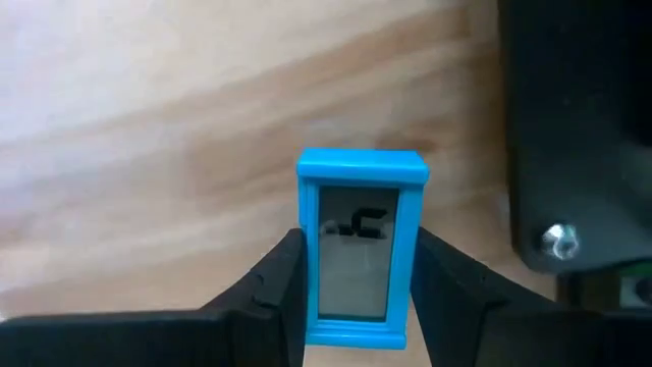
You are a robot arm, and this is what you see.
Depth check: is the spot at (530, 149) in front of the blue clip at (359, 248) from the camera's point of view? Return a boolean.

true

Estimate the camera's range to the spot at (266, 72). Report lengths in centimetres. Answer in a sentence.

The spot at (266, 72) lies at roughly 9.5 centimetres from the camera.

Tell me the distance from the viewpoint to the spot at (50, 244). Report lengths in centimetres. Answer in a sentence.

The range from the camera to the spot at (50, 244) is 11.1 centimetres.

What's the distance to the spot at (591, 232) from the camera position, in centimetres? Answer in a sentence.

In camera coordinates, the spot at (591, 232) has a depth of 8.5 centimetres.

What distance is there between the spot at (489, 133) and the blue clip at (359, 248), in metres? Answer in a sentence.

The segment joining the spot at (489, 133) and the blue clip at (359, 248) has a length of 0.054 metres.

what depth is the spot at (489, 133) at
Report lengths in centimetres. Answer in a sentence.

Along the camera's viewing axis, the spot at (489, 133) is 10.3 centimetres out.

